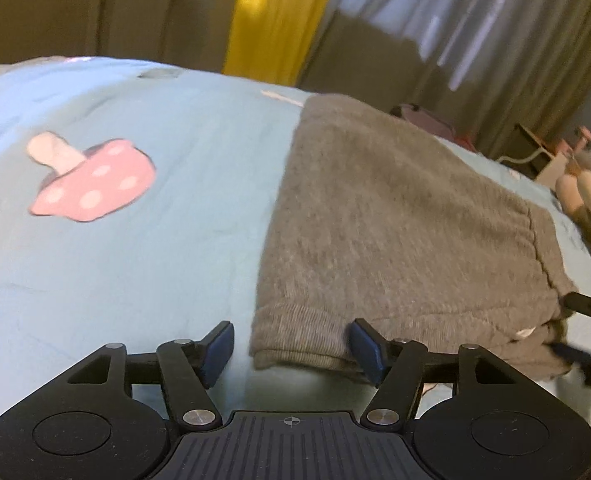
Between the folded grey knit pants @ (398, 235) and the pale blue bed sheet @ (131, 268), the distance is 18.2 cm.
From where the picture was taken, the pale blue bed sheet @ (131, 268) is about 17.7 cm away.
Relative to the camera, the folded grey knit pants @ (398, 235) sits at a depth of 21.4 cm.
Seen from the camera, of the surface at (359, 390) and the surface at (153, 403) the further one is the surface at (359, 390).
